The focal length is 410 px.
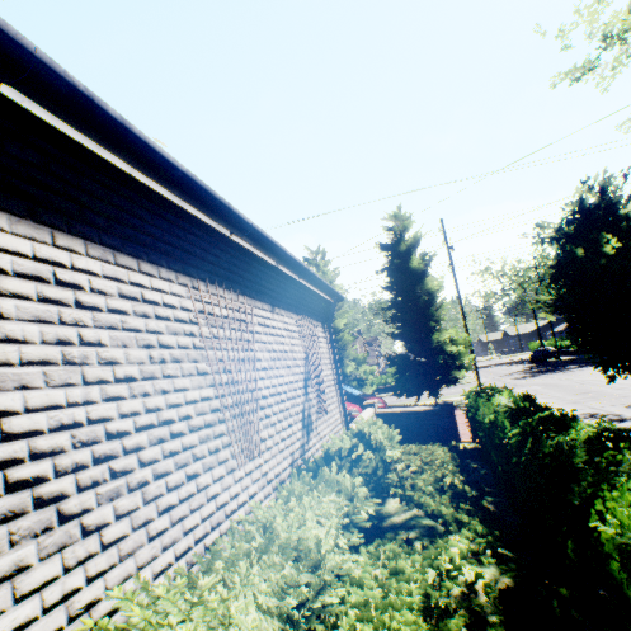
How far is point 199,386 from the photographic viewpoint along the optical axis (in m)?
3.55

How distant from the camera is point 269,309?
19.1ft

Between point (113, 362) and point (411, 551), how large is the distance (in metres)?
3.81

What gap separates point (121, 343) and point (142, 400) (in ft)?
1.41

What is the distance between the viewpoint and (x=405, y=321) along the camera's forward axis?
77.9ft

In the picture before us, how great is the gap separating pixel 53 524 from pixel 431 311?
23.1 meters

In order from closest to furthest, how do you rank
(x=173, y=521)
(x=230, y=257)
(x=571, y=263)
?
1. (x=173, y=521)
2. (x=230, y=257)
3. (x=571, y=263)

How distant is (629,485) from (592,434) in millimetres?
2261

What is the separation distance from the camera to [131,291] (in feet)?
9.56

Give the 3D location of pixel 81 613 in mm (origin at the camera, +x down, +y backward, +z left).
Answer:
(1523, -1990, 1195)

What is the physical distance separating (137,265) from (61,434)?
4.57ft

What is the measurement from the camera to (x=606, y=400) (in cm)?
1720

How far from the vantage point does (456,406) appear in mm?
22826

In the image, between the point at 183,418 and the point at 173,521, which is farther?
the point at 183,418

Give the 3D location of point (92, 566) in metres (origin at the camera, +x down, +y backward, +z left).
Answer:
(1.35, -2.10, 1.21)

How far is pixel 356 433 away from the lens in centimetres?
728

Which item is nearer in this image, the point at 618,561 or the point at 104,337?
the point at 104,337

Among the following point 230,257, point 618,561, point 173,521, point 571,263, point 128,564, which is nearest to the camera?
point 128,564

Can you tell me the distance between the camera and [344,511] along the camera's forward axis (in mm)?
4272

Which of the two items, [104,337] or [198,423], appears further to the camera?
[198,423]

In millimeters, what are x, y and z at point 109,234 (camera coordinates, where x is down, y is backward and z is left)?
(-573, -2819, 1462)

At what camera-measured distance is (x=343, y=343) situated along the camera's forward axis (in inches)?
993

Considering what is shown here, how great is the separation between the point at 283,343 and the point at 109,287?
11.7 ft
